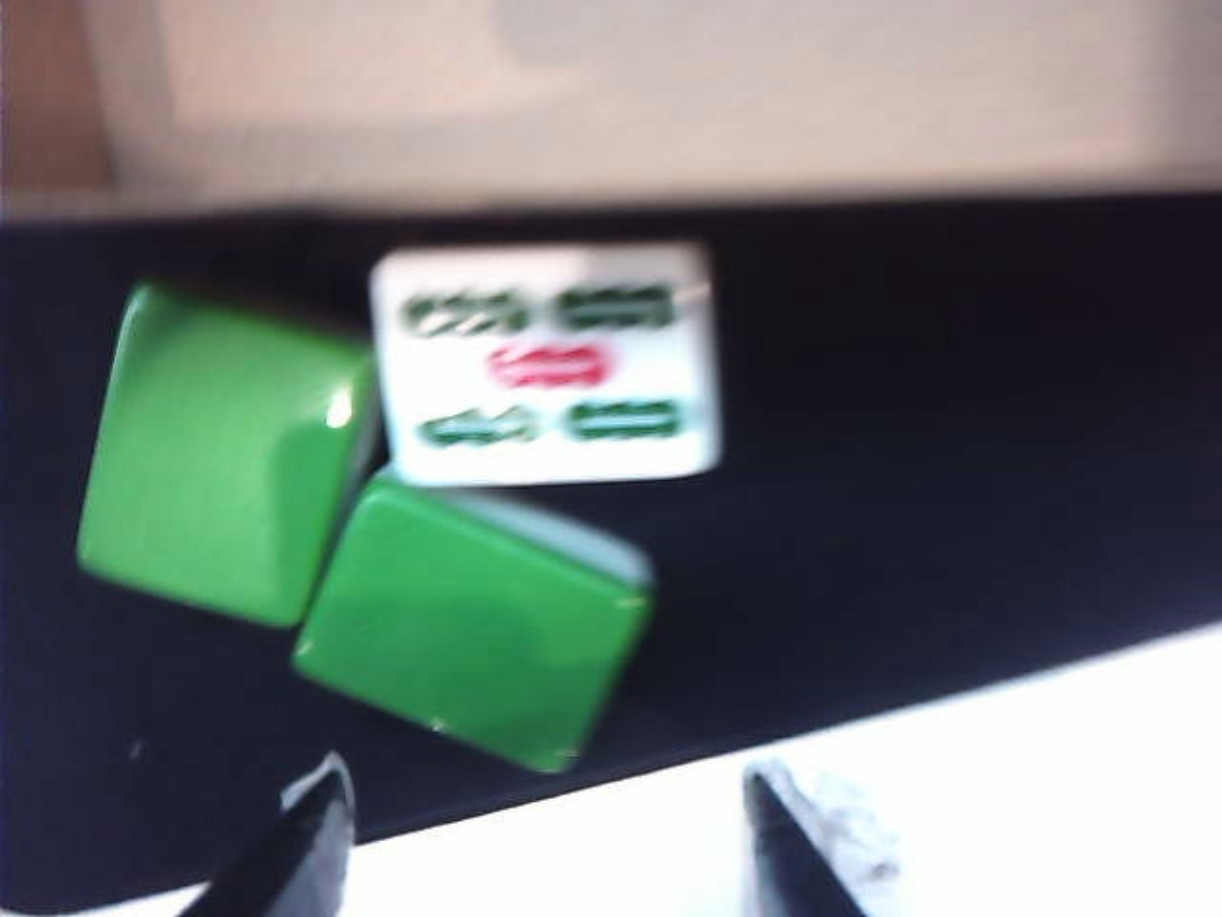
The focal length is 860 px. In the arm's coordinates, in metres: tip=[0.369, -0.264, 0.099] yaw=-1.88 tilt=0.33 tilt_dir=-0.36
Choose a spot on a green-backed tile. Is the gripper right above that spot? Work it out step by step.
Green-backed tile: pixel (235, 428)
Going straight down, the gripper lands at: (561, 679)
Offset right in the picture ≈ -0.045 m
Offset up in the picture ≈ 0.036 m
Picture right, in the arm's axes = (cos(yaw), sin(yaw)) = (cos(-1.88), sin(-1.88)) = (-0.304, -0.953)
Picture up, in the arm's axes = (-sin(yaw), cos(yaw)) = (0.953, -0.304)
Move = offset right × picture right + offset up × picture up = -0.045 × (-0.304, -0.953) + 0.036 × (0.953, -0.304) = (0.048, 0.032) m
Goal = tip + move = (0.369, -0.264) + (0.048, 0.032) = (0.417, -0.232) m
Distance to move = √(0.048² + 0.032²) = 0.058 m
Lined up (within 0.02 m)? 0.058 ≥ 0.02, so no
